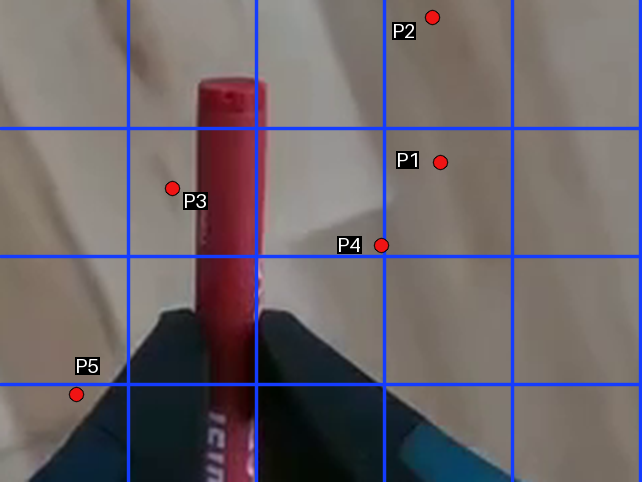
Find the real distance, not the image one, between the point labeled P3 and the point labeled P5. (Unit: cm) approx. 7.2 centimeters
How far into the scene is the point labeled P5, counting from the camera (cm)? approx. 26.4 centimeters
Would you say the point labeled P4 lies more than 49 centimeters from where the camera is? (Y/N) N
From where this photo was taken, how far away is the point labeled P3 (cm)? approx. 25.2 centimeters
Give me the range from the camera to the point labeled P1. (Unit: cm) approx. 25.5 centimeters
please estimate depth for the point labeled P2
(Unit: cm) approx. 24.6 centimeters
